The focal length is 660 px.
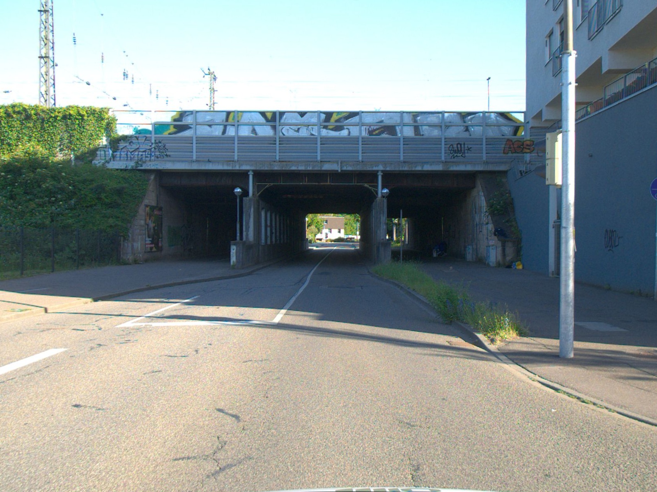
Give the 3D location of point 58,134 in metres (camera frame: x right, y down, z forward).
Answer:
(-16.23, -6.40, 40.49)

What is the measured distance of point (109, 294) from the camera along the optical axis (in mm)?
20483

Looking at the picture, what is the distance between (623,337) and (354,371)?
5145 mm

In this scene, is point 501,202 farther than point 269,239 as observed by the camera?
No

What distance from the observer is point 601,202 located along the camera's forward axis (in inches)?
855

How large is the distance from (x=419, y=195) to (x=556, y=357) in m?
41.9

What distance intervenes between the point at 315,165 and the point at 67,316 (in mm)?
26082

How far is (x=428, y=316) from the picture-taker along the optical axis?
46.5 ft

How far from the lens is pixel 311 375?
25.9ft

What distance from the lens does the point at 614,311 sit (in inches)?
570

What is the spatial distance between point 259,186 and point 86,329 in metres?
29.9

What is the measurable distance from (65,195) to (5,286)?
51.4 feet

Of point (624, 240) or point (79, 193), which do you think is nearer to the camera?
point (624, 240)

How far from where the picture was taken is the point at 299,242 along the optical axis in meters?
75.2

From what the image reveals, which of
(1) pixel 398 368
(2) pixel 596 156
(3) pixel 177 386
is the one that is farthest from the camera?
(2) pixel 596 156

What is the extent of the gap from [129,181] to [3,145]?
7934 mm

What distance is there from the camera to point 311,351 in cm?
965

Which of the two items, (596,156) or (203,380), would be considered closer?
(203,380)

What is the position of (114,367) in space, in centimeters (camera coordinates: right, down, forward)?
(-270, 146, 850)

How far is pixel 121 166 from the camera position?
4030cm

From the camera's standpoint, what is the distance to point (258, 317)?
44.7 feet

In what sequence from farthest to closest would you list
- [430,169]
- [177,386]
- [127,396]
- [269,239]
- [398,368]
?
[269,239], [430,169], [398,368], [177,386], [127,396]

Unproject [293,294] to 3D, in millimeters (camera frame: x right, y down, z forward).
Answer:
(-1018, 1347, 19561)
